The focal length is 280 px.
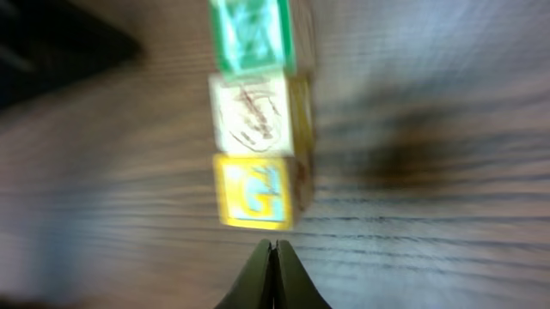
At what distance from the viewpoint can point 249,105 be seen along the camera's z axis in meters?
0.112

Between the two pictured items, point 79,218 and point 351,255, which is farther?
point 79,218

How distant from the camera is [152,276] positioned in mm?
198

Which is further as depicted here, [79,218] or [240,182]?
[79,218]

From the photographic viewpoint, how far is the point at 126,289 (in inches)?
8.35

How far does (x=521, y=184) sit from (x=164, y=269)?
201 millimetres

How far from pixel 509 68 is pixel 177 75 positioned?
151 millimetres

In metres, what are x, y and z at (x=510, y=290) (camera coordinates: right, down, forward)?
(0.096, 0.056, 0.112)

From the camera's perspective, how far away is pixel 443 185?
115 mm

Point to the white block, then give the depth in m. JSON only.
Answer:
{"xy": [253, 112], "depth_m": 0.112}

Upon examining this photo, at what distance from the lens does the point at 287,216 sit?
0.121m

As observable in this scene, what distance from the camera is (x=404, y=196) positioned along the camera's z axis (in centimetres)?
12.1

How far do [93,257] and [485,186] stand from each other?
264 mm

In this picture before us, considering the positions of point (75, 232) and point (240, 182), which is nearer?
point (240, 182)

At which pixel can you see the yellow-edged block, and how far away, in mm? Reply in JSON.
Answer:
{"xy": [253, 193], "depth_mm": 125}

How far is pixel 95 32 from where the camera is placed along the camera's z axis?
13.8 cm

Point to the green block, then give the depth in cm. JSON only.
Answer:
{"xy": [253, 34], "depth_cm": 10.4}

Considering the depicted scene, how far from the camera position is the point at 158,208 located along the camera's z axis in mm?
182

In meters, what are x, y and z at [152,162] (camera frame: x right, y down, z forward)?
(-0.076, 0.006, 0.177)

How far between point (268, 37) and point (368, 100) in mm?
51
